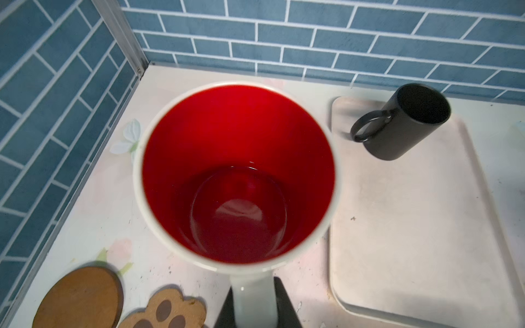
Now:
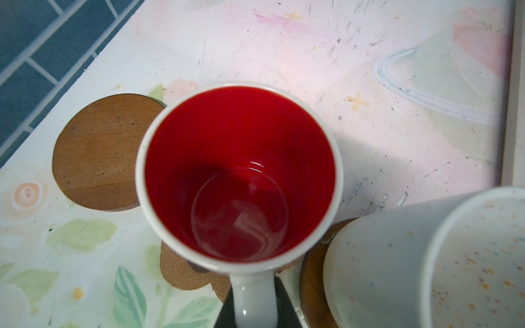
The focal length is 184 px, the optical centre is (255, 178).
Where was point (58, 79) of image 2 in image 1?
[28, 256]
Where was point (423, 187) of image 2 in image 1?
[286, 272]
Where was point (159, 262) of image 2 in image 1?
out of view
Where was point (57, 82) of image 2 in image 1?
[27, 259]
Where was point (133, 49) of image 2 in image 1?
[81, 225]
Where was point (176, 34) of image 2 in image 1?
[111, 202]
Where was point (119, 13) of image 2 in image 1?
[70, 185]
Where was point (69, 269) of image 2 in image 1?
out of view
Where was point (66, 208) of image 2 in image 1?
out of view
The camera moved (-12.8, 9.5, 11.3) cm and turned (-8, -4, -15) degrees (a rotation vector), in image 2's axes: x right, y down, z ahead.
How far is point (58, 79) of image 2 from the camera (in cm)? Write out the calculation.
Match in image 1: (28, 256)
Lens distortion: small, but non-square pixels can throw off triangulation
Estimated depth ≈ 23.6 cm
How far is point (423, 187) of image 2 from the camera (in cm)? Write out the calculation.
Match in image 1: (286, 272)
Lens distortion: small, but non-square pixels can throw off triangulation
Estimated depth ≈ 18.0 cm
